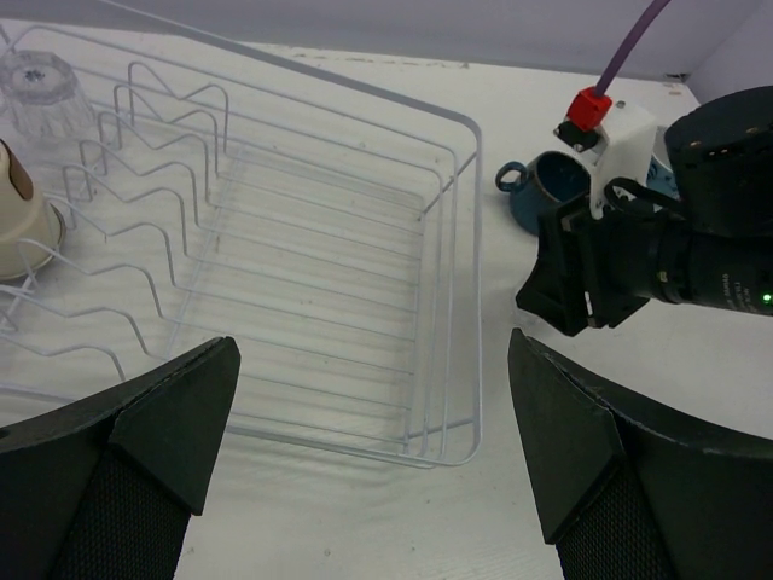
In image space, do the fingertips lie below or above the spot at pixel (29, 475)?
above
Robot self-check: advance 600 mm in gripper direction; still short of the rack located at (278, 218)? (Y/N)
N
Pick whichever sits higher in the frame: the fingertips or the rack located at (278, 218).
the rack located at (278, 218)
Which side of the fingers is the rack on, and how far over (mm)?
left: 101 mm
